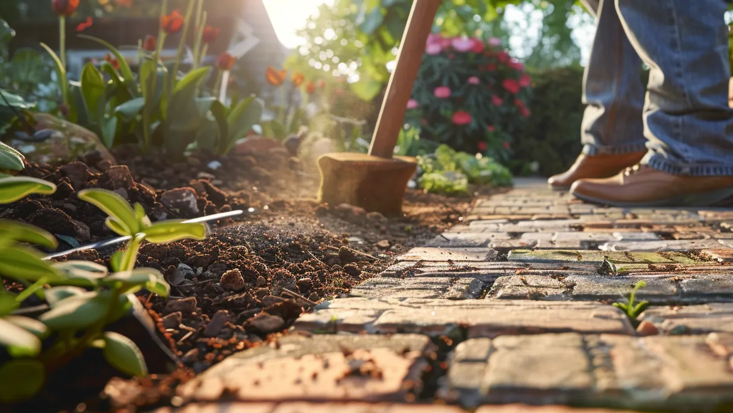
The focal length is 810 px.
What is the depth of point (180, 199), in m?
0.982
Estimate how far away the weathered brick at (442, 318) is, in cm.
52.5
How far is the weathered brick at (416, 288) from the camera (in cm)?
66.0
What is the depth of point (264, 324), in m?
0.533
